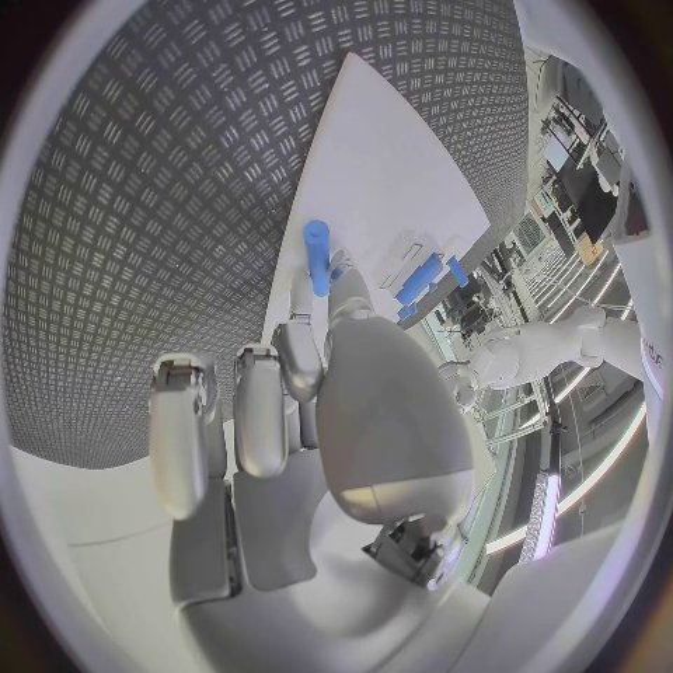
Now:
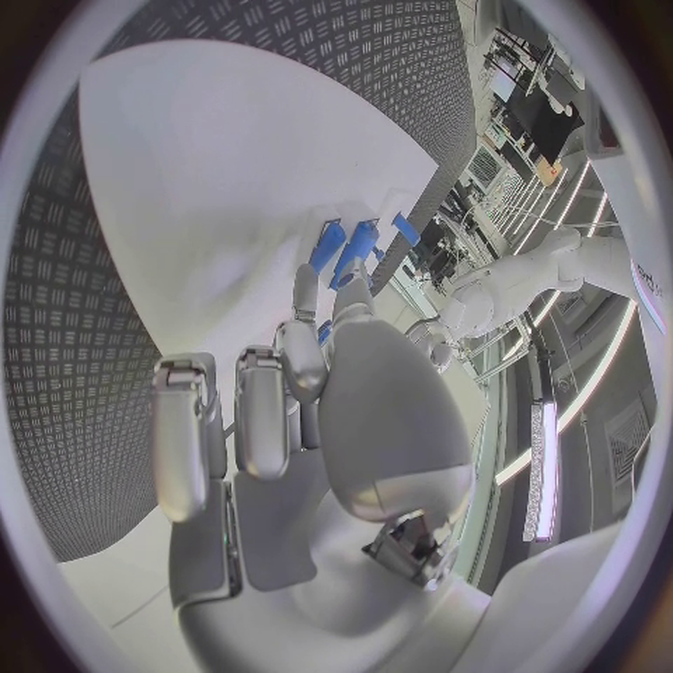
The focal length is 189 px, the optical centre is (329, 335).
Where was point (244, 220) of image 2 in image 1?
[372, 218]
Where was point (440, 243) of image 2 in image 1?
[475, 297]
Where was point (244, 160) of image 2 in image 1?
[390, 179]
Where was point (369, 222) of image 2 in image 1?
[438, 255]
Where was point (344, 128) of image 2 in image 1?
[441, 181]
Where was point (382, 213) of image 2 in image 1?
[445, 251]
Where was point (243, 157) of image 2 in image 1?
[390, 177]
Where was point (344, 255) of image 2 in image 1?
[415, 274]
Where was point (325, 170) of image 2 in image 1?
[423, 205]
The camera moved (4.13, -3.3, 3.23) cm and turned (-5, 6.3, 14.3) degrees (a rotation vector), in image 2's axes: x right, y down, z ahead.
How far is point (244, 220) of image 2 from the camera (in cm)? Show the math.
In image 1: (372, 218)
Lens distortion: too large to triangulate
Depth by eye ≈ 8.4 cm
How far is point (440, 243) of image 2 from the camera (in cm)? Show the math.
In image 1: (475, 297)
Lens distortion: too large to triangulate
Depth by eye ≈ 158.8 cm
